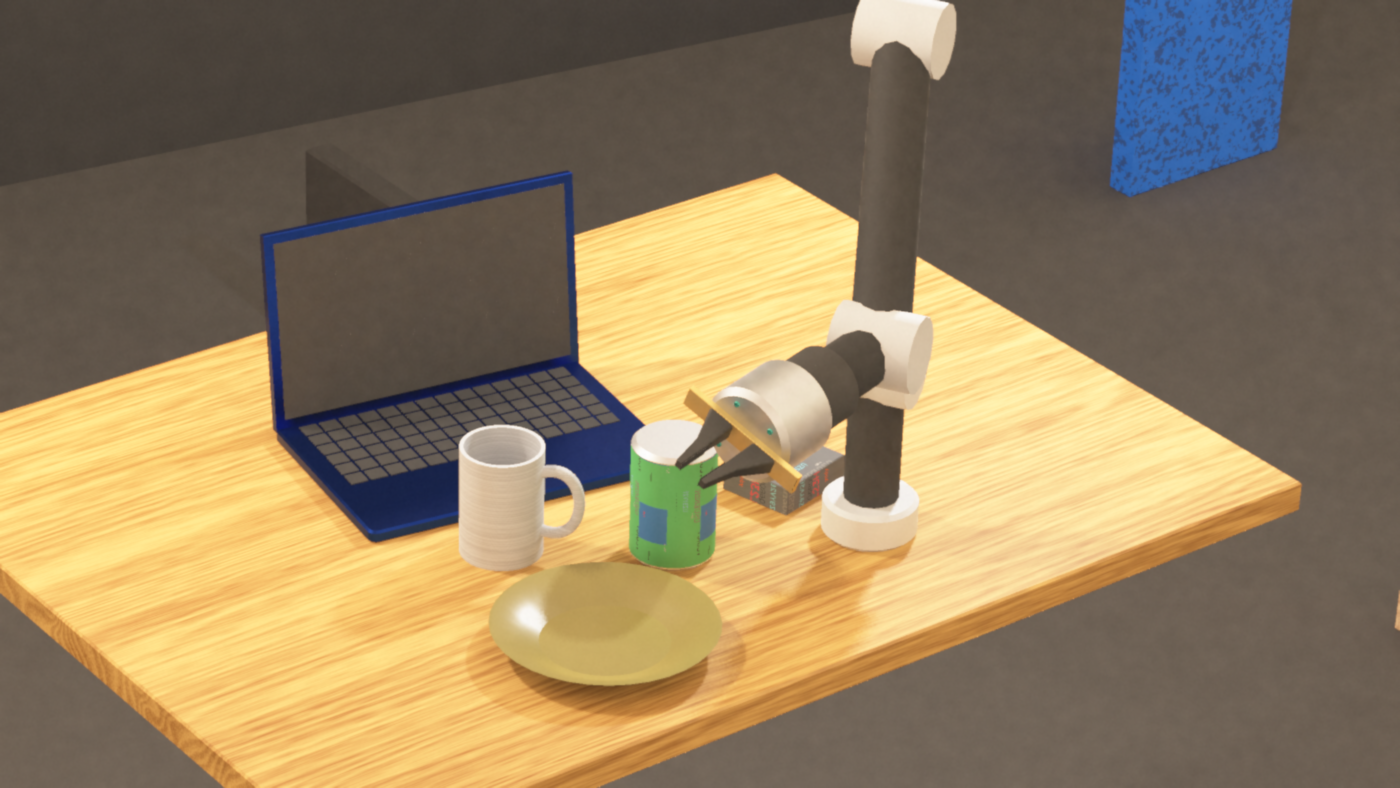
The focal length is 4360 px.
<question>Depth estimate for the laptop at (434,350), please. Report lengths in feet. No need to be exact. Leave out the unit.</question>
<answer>13</answer>
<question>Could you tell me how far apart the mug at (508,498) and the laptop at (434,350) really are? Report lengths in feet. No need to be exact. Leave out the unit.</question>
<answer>1</answer>
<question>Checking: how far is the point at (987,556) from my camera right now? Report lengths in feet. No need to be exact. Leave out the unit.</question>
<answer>12</answer>
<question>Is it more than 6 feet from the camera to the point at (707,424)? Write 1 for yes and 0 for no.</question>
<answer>1</answer>
